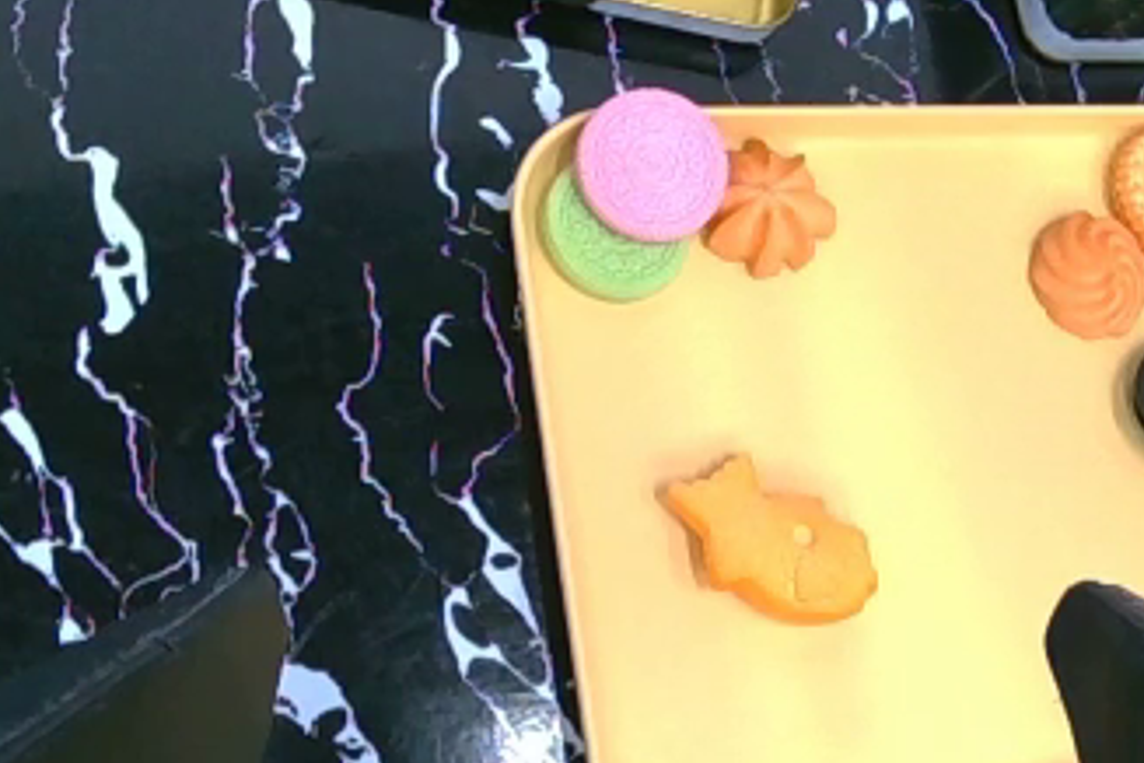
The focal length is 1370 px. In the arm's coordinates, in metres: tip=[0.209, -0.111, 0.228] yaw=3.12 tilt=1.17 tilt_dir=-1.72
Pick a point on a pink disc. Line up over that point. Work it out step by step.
Pink disc: pixel (648, 162)
Where the gripper would land: (426, 742)
Gap right in the image ≈ 0.051 m
Gap up in the image ≈ 0.162 m
Image right, in the arm's axes = (cos(yaw), sin(yaw)) = (cos(3.12), sin(3.12)) = (-1.000, 0.022)
Image up, in the arm's axes = (-sin(yaw), cos(yaw)) = (-0.022, -1.000)
Move = gap right · image right + gap up · image up = 0.051 · (-1.000, 0.022) + 0.162 · (-0.022, -1.000) = (-0.055, -0.161) m
Goal = tip + move = (0.209, -0.111) + (-0.055, -0.161) = (0.154, -0.272) m
Distance to move = √((-0.055)² + (-0.161)²) = 0.170 m
Lined up already (within 0.02 m)? 0.170 ≥ 0.02, so no
